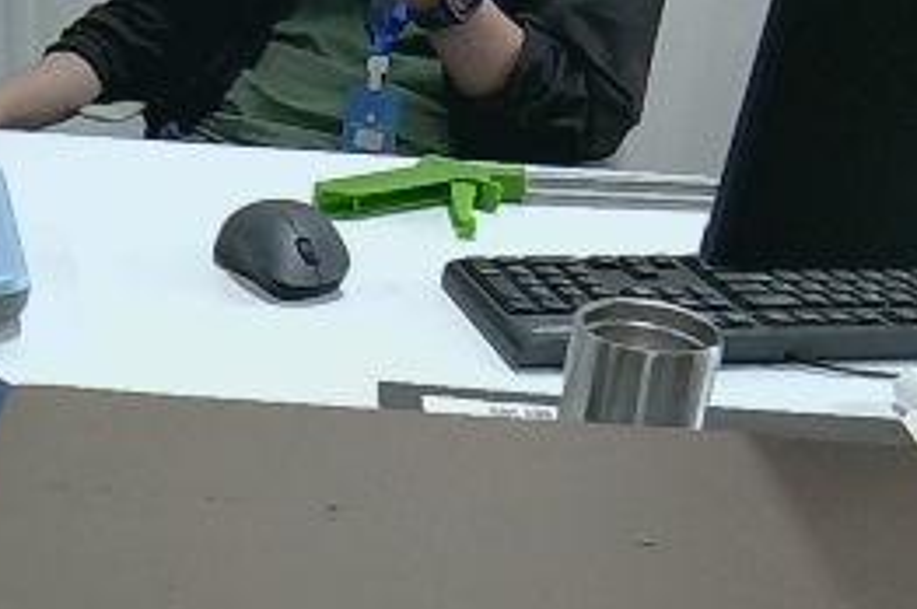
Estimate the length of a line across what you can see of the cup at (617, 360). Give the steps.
Real size ~ 5.6 cm
Edge pixels: (564, 357), (714, 366)
Size in pixels = sqrt((714 - 564)**2 + (366 - 357)**2) = 150 px
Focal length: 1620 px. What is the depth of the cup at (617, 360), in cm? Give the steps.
Depth = focal length * real size / size in pixels = 1620 * 5.6 / 150 = 60.5 cm
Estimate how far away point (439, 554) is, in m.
0.504
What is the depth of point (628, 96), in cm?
163.1
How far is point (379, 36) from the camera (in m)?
1.642
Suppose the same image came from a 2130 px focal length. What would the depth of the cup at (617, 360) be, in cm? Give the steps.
Depth = focal length * real size / size in pixels = 2130 * 5.6 / 150 = 79.5 cm
